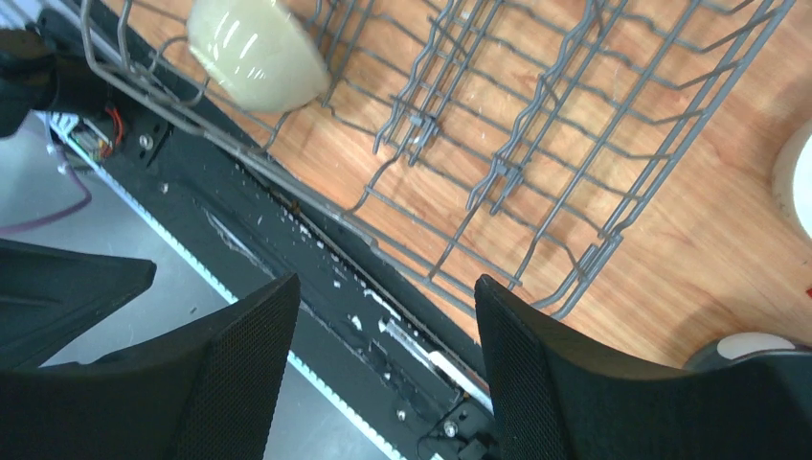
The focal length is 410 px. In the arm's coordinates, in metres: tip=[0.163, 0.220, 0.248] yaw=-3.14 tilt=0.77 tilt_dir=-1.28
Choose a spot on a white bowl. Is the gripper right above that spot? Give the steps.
White bowl: pixel (252, 47)
Where the gripper would land: (464, 216)
Gap right in the image ≈ -0.135 m
Gap up in the image ≈ 0.124 m
Image right, in the arm's axes = (cos(yaw), sin(yaw)) = (cos(-3.14), sin(-3.14)) = (-1.000, -0.002)
Image up, in the arm's axes = (-sin(yaw), cos(yaw)) = (0.002, -1.000)
Move = gap right · image right + gap up · image up = -0.135 · (-1.000, -0.002) + 0.124 · (0.002, -1.000) = (0.135, -0.124) m
Goal = tip + move = (0.163, 0.220) + (0.135, -0.124) = (0.298, 0.096) m
Length of the move = √(0.135² + (-0.124)²) = 0.183 m
Lined up (within 0.02 m)? 0.183 ≥ 0.02, so no
